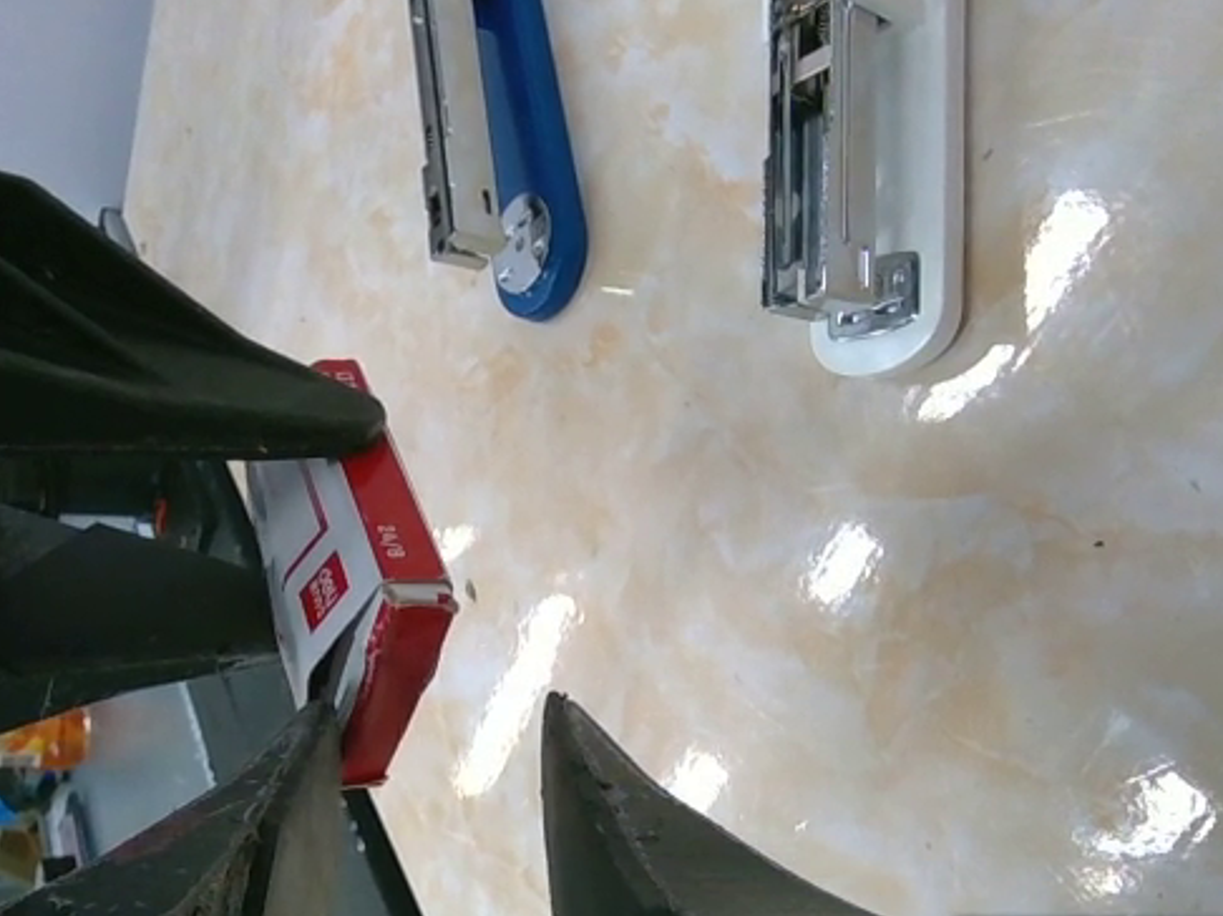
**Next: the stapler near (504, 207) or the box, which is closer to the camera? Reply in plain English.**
The box is closest.

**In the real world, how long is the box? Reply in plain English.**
Roughly 1.9 in at its longest.

